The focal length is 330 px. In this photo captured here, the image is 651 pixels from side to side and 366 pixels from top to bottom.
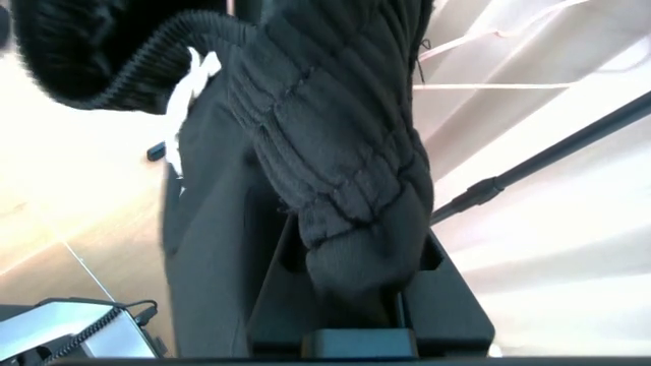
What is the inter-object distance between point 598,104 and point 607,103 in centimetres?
1.2

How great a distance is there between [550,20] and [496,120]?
0.665 feet

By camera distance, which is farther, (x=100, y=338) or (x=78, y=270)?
(x=78, y=270)

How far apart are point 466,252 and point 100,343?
1001 mm

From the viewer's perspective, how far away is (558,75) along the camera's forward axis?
591mm

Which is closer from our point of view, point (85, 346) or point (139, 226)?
point (85, 346)

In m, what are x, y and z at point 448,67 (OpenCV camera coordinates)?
(0.279, -0.263, 0.732)

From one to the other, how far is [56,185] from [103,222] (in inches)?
7.50

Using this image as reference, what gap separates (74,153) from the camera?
3.572 ft

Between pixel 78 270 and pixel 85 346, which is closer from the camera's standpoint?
pixel 85 346

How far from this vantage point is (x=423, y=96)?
31.67 inches

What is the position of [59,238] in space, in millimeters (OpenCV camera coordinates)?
(-805, 164, 988)

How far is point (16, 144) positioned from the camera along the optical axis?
3.424ft

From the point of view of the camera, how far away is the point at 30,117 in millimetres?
1083

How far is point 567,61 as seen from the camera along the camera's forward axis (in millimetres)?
576

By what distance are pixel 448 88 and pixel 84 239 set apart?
113.0cm

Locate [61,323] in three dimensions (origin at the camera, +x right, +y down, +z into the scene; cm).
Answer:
(-59.2, 31.5, 73.2)

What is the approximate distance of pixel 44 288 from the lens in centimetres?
93.3

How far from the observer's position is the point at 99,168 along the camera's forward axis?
3.598ft

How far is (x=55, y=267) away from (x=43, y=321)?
0.293 meters

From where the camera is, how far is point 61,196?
1.031 m
